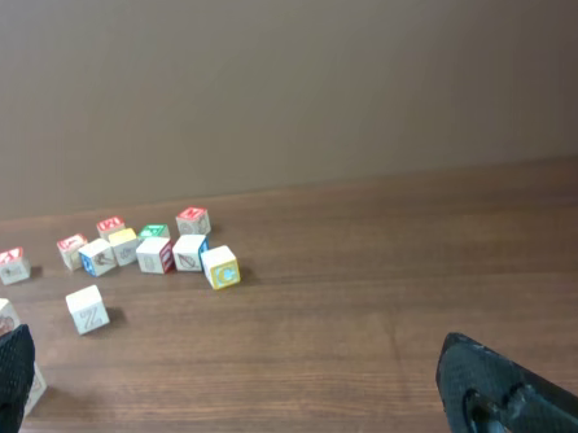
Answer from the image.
### you're the gripper. is the pale cube seen at column 192, row 244 less than 200 millimetres from your fingertips?
No.

